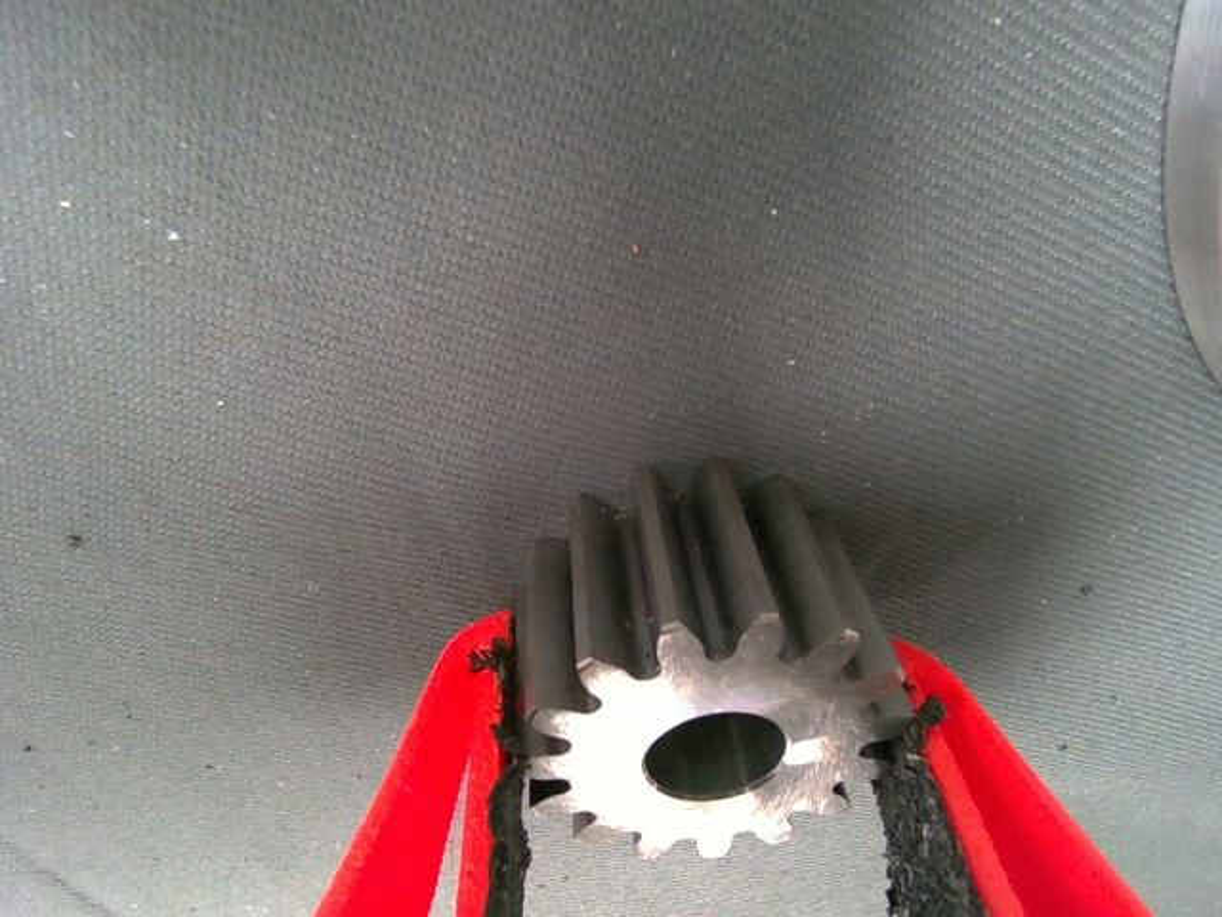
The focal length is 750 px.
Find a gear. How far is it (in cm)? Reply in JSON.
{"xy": [711, 667], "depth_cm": 7.0}
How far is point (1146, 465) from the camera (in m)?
0.09
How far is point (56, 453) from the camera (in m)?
0.08
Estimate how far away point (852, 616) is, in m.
0.08
